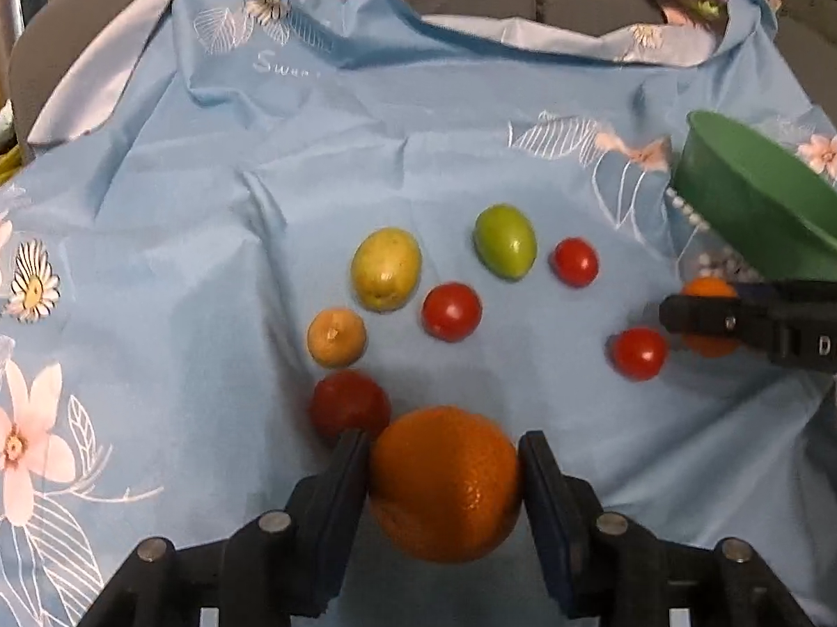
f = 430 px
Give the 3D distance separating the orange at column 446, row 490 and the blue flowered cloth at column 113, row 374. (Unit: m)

0.177 meters

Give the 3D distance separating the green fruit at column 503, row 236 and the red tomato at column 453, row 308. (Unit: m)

0.057 meters

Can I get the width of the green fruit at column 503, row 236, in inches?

1.6 inches

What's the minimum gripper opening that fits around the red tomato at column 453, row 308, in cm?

2.8 centimeters

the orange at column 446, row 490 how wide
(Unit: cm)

3.9 centimeters

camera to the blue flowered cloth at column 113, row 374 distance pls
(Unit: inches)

6.3 inches

